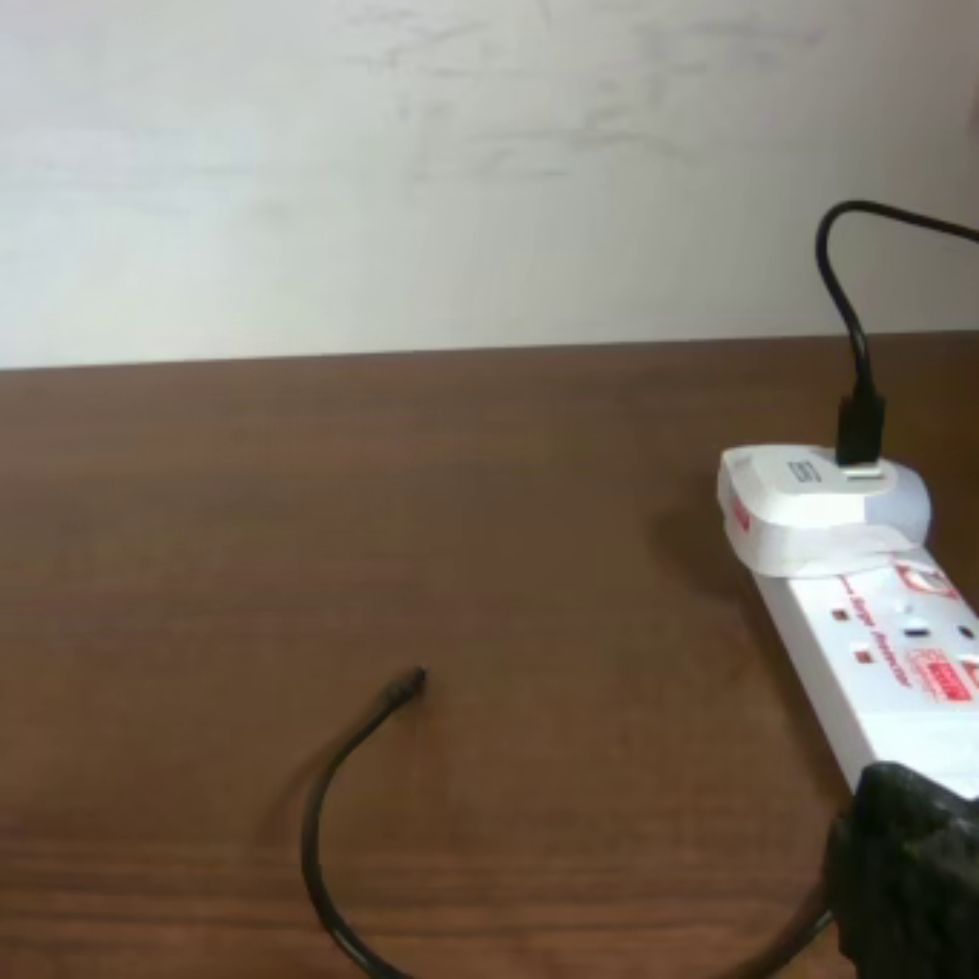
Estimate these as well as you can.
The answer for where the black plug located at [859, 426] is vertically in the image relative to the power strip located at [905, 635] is up.
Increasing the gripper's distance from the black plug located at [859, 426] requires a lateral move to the left.
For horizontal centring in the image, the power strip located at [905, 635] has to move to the left.
